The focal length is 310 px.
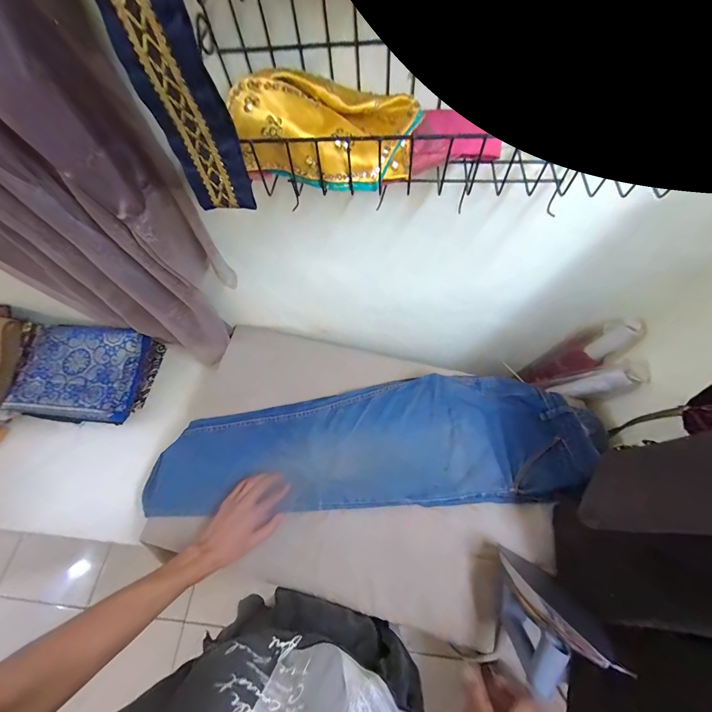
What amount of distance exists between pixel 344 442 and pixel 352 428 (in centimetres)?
3.4

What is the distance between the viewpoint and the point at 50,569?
1.401 meters

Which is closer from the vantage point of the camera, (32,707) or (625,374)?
(32,707)

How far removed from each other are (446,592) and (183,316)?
0.764 meters

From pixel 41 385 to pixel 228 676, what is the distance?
2.696ft

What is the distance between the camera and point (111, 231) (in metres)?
0.438

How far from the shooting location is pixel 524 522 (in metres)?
0.559

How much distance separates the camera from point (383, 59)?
0.280m

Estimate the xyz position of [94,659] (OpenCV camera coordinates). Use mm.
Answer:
(-290, 337, 341)

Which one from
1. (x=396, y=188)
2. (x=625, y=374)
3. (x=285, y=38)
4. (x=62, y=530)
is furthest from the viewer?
(x=62, y=530)

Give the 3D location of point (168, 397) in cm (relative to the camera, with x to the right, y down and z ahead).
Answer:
(-50.3, 11.0, 82.3)

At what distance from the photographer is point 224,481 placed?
1.929 ft

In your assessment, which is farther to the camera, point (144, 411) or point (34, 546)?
point (34, 546)

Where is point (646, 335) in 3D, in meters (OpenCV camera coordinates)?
(0.517, -0.036, 0.546)

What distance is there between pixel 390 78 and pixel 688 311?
57.2cm

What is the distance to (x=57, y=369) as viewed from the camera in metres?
0.755

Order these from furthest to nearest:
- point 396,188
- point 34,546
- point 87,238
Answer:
point 34,546 → point 87,238 → point 396,188

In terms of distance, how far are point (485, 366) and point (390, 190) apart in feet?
1.598

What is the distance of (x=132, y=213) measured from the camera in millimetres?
387

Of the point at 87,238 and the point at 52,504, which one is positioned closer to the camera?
the point at 87,238

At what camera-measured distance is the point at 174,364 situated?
81.1 centimetres

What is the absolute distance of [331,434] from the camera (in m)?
0.632

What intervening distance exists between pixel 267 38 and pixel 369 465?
24.02 inches
